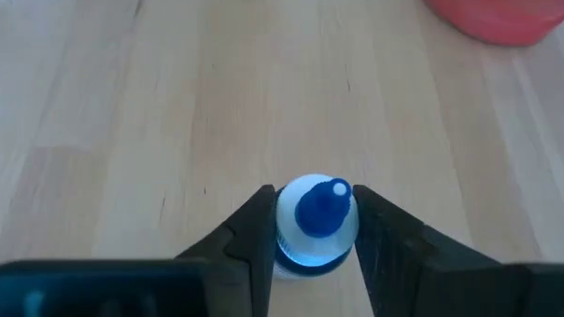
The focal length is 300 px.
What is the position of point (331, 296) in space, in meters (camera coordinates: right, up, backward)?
(0.028, -0.078, -0.171)

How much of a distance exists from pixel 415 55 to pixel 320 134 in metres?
0.116

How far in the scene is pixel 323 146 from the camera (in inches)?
8.17

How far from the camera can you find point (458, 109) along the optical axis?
0.769 feet

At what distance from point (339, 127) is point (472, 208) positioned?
106 mm

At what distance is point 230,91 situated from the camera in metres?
0.215

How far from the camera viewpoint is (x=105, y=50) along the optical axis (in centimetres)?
21.5

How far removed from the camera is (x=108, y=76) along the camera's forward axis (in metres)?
0.207

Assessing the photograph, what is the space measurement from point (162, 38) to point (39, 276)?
0.224m

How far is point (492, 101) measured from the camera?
0.794 feet

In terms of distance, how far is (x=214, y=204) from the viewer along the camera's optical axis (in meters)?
0.183

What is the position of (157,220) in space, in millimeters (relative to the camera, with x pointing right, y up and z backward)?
(-72, -36, -175)

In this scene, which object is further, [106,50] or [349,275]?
[106,50]

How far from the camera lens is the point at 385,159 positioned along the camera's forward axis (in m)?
0.210

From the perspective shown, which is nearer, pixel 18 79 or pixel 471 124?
pixel 18 79

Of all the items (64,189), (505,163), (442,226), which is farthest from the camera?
(505,163)

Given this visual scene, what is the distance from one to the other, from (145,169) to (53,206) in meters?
0.052

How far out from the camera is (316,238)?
8.5cm

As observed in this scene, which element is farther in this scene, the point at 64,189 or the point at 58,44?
the point at 58,44

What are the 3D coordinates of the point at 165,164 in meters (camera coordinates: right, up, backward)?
(-0.072, -0.004, -0.189)

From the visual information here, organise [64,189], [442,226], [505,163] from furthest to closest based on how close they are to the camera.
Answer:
[505,163] → [442,226] → [64,189]

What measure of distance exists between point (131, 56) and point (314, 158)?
14.9 cm

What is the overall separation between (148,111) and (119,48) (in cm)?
5.8
